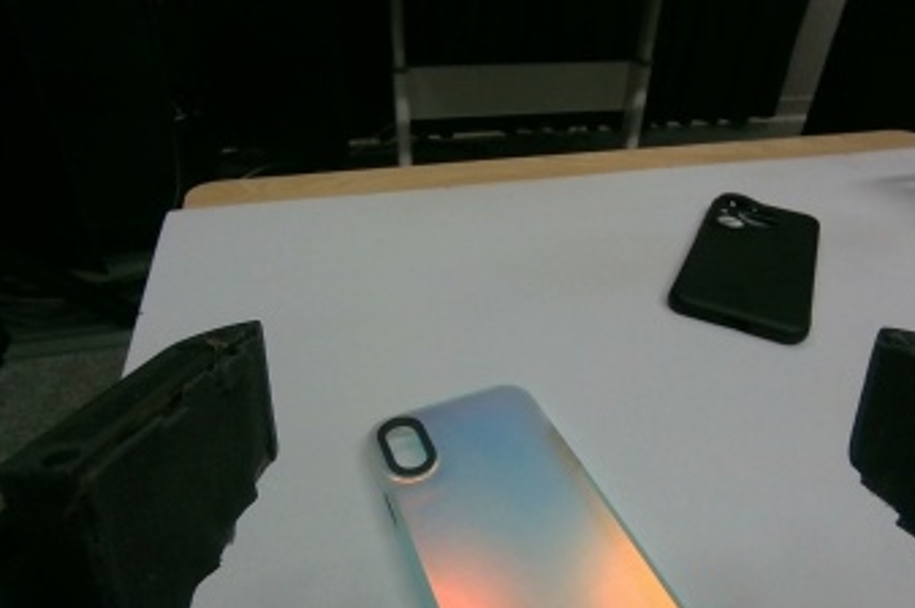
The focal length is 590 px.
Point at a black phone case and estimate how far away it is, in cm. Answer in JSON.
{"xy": [745, 280], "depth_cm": 35.2}
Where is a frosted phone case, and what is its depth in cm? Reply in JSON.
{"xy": [541, 582], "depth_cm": 20.2}
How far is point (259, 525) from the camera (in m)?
0.21
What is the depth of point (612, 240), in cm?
40.4
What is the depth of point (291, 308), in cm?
32.2
